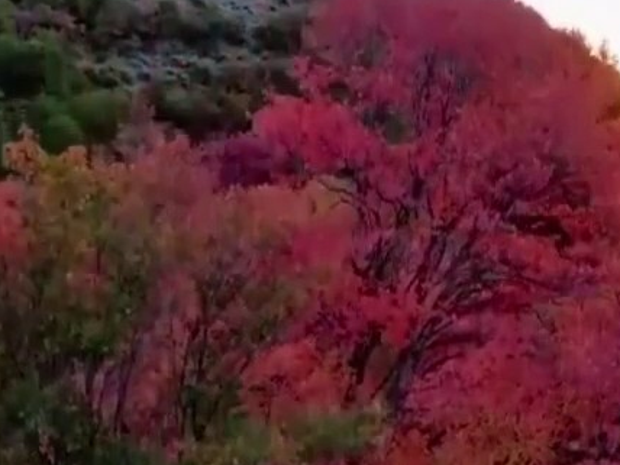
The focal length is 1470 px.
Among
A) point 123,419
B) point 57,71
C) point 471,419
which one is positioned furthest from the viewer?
point 57,71

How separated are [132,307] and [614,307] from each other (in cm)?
1376

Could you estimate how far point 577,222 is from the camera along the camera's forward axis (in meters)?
32.7

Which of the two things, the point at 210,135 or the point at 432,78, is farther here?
the point at 210,135

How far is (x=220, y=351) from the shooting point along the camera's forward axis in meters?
22.8

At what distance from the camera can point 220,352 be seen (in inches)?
898

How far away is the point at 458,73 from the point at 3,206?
1276 cm

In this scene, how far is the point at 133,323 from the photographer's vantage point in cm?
2190

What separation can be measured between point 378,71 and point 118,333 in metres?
12.8

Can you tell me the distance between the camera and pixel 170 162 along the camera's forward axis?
23.7 meters

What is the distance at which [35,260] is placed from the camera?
21658 millimetres

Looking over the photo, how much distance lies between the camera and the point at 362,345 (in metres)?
30.4

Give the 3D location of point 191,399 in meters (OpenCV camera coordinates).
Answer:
(-1.73, 2.49, 22.51)

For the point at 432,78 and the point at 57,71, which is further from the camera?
the point at 57,71

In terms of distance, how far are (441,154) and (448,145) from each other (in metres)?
0.26

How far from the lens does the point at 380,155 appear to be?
104 feet

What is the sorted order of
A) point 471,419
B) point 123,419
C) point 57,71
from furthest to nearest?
point 57,71 > point 471,419 > point 123,419

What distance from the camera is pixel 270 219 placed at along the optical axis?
23076mm

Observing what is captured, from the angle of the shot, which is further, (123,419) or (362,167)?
(362,167)

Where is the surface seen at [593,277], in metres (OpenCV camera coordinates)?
(6.35, 1.01, 32.73)

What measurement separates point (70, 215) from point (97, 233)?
52 cm

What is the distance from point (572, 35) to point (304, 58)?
6304 millimetres

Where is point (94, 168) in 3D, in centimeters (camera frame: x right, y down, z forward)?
(-317, -95, 2293)
